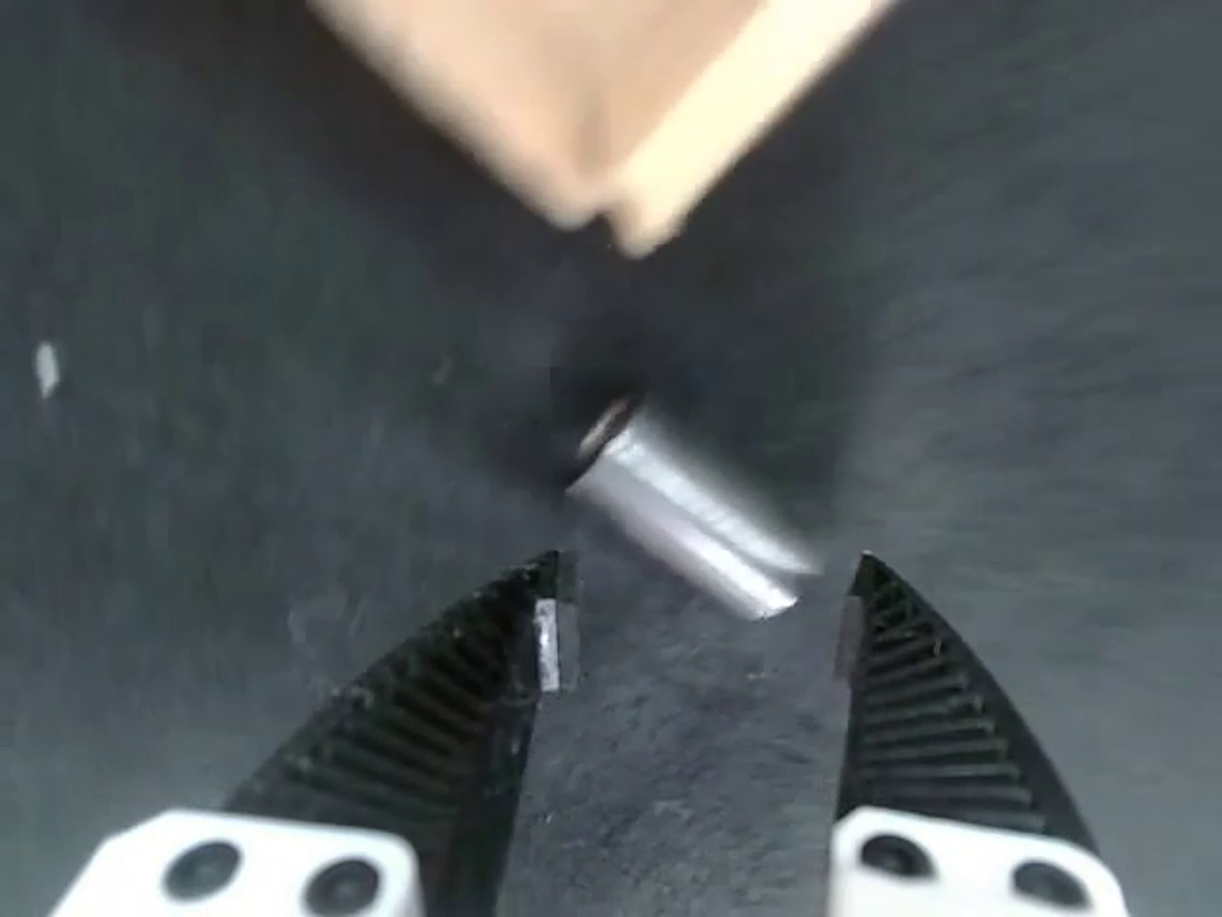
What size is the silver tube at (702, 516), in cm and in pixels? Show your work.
True span ≈ 4.4 cm
Edge pixels: (590, 432), (803, 593)
Span in the image = sqrt((803 - 590)^2 + (593 - 432)^2) = 267 px
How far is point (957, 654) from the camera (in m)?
0.104
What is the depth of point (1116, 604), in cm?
14.1
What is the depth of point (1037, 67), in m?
0.106
